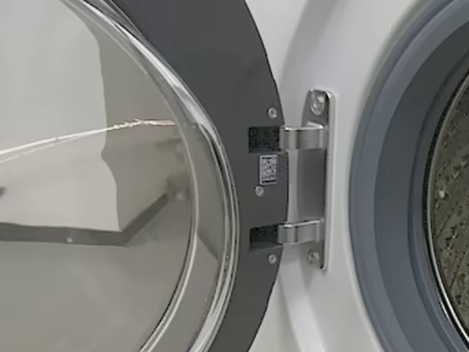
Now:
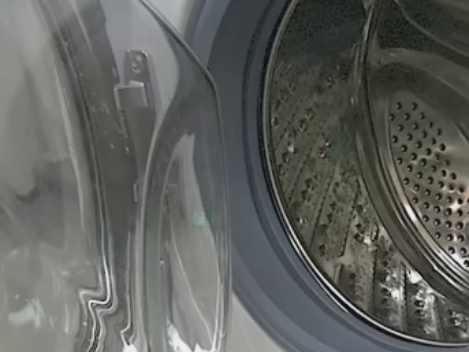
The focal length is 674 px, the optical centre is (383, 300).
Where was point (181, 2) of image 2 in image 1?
[375, 48]
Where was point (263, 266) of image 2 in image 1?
[410, 316]
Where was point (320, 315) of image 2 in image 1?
out of view
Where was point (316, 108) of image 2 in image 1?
out of view
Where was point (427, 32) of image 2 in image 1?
out of view
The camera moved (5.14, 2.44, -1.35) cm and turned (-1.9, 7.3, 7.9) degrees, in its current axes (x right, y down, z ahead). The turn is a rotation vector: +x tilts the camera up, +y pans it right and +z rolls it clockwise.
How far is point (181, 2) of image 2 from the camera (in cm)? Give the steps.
Match in image 1: (375, 48)
Lens distortion: small
Without the rotation = (375, 48) rotated by (1.9, -7.3, -7.9) degrees = (251, 28)
Disparity in x = 251 - 181 = 70 px
Pixels from centre = 251 - 383 = -132 px
Depth = (focal length · move right - pixels from centre · move ahead) / disparity = (674 · 5.14 - (-132) · (-1.35)) / 70 = (3464.36 - 178.2) / 70 = 3286.16 / 70 = 46.9 cm
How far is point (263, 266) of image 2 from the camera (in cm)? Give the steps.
Match in image 1: (410, 316)
Lens distortion: small
Without the rotation = (410, 316) rotated by (1.9, -7.3, -7.9) degrees = (325, 296)
Disparity in x = 325 - 263 = 62 px
Pixels from centre = 325 - 383 = -58 px
Depth = (focal length · move right - pixels from centre · move ahead) / disparity = (674 · 5.14 - (-58) · (-1.35)) / 62 = (3464.36 - 78.3) / 62 = 3386.06 / 62 = 54.6 cm
